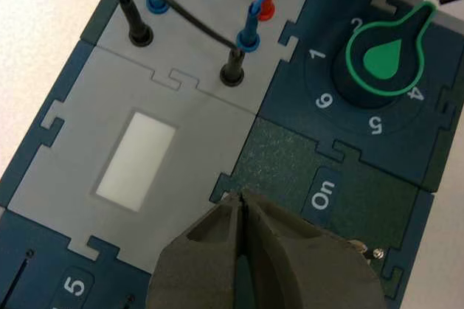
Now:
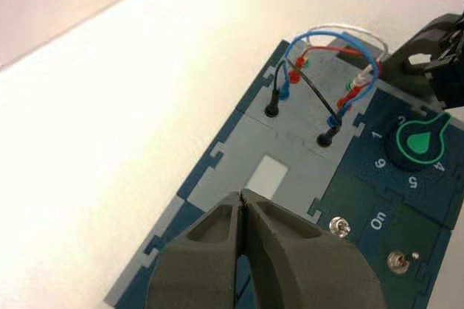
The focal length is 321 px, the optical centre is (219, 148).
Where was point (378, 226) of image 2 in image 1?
[323, 203]
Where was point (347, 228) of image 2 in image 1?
hidden
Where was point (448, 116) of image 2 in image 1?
[431, 8]
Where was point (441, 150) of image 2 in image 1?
[419, 68]
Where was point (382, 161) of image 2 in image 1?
[327, 98]
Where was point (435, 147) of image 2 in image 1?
[410, 64]
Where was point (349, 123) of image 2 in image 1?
[272, 40]
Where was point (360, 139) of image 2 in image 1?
[290, 64]
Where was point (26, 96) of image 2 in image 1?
out of view
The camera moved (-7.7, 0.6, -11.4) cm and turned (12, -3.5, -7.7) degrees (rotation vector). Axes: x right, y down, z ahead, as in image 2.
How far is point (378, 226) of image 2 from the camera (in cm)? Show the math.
Match in image 1: (323, 203)
Lens distortion: small
Corrected for the turn = (323, 203) rotated by (-12, 3.5, 7.7) degrees = (339, 294)
Disparity in y = 294 - 226 = 68 px
Pixels from centre = 294 - 148 = 146 px
Depth = (focal length · move down - pixels from centre · move ahead) / disparity = (321 · 0.6 - 146 · (-11.4)) / 68 = (192.6 - (-1664.4)) / 68 = 1857 / 68 = 27.3 cm
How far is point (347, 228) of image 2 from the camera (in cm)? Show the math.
Match in image 1: hidden, so can't triangulate
Estimated depth ≈ 27.0 cm
